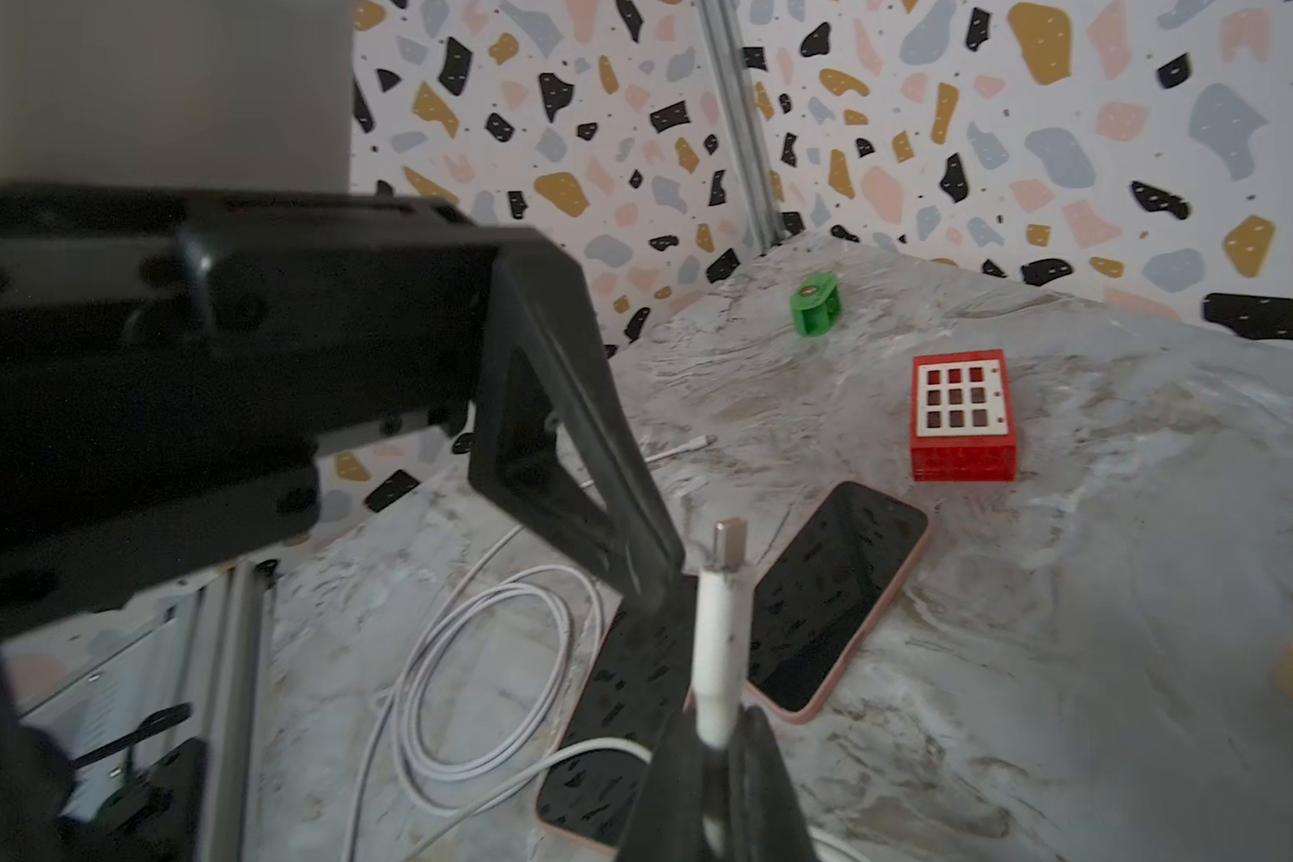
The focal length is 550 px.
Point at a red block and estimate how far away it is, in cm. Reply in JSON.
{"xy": [959, 423], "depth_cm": 36.5}
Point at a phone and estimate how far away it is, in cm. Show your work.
Position in the image: (829, 585)
Edges: (774, 563), (872, 628)
Apparent size = √((872 - 774)² + (628 - 563)²) = 118 px
True size ≈ 7.2 cm
Distance from the camera = focal length · true size / apparent size = 550 · 7.2 / 118 = 33.6 cm
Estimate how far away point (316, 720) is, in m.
0.397
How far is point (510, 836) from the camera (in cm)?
29.7
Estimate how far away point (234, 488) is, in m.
0.110
